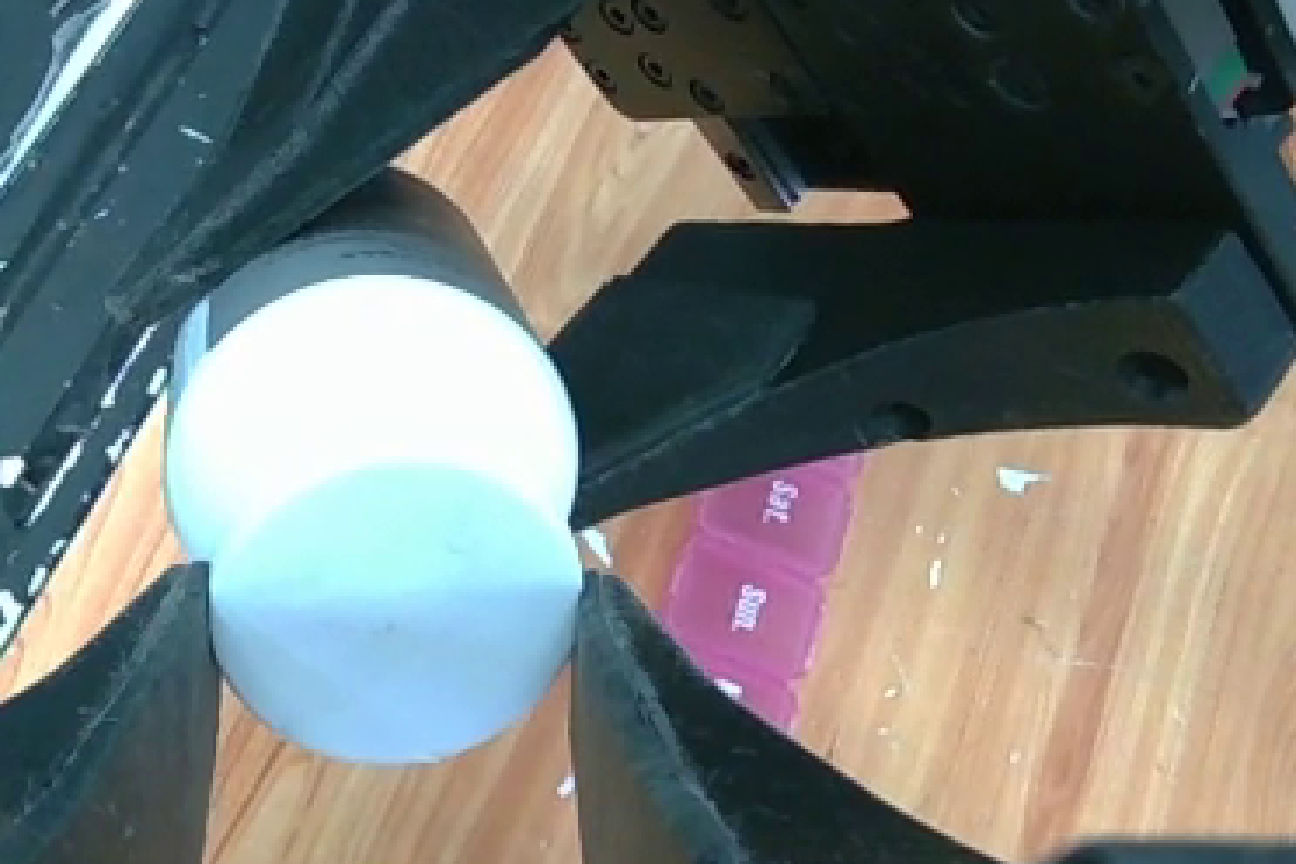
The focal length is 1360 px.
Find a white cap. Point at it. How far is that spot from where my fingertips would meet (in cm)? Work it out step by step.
Where the fingertips would meet: at (397, 612), depth ≈ 14.9 cm
White cap: at (371, 444), depth ≈ 13.7 cm
Ahead = object depth − fingertip depth = 13.7 − 14.9 = -1.2 cm
Right of the fingertips ≈ -0.2 cm
Down from the fingertips ≈ -1.8 cm
Straight-line distance = √(ahead² + right² + down²) = √((-1.2)² + (-0.2)² + (-1.8)²) = 2.2 cm
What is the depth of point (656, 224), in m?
0.396
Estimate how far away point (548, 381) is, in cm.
15.7
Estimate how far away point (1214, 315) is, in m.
0.141
